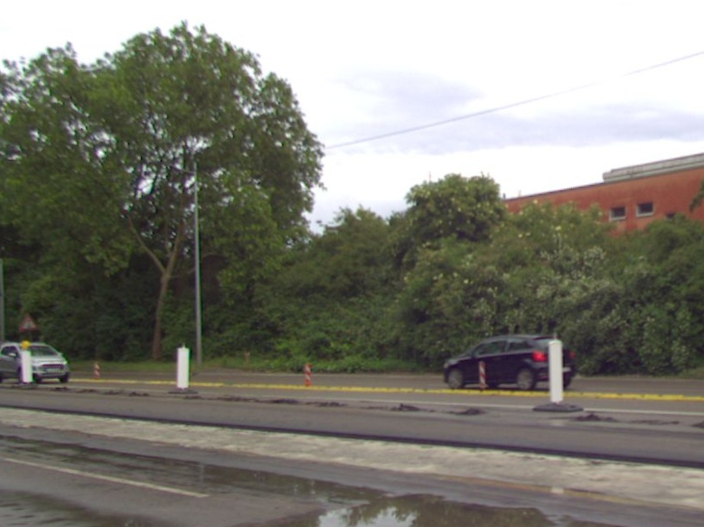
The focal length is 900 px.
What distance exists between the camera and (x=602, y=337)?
26.3 metres

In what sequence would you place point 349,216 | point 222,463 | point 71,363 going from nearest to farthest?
point 222,463, point 349,216, point 71,363

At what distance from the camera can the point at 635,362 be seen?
86.9ft

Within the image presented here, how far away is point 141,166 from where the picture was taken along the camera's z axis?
182 feet

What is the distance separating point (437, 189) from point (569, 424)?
1017 inches

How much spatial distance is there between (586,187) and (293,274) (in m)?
15.0

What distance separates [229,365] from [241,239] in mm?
6174

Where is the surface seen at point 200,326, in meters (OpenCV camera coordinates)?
(-7.35, 3.09, 46.78)

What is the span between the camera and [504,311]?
105ft

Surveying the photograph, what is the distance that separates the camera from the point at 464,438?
11924 mm

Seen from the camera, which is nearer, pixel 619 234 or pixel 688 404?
pixel 688 404

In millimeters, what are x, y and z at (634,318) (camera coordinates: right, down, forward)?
(8543, 1570, 26359)

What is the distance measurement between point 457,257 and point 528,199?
9.17 metres

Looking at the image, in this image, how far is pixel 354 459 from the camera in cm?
1136

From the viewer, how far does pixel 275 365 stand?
4267cm

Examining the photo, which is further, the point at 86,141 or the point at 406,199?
the point at 86,141

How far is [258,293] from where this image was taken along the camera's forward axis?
4491 centimetres

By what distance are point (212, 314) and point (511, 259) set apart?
67.2ft

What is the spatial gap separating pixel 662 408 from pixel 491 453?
621cm

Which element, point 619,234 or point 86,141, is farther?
point 86,141

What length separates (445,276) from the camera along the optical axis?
110 ft

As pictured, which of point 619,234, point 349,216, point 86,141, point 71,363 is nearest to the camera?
point 619,234

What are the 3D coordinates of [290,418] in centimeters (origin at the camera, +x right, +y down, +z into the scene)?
(-106, 273, 1653)
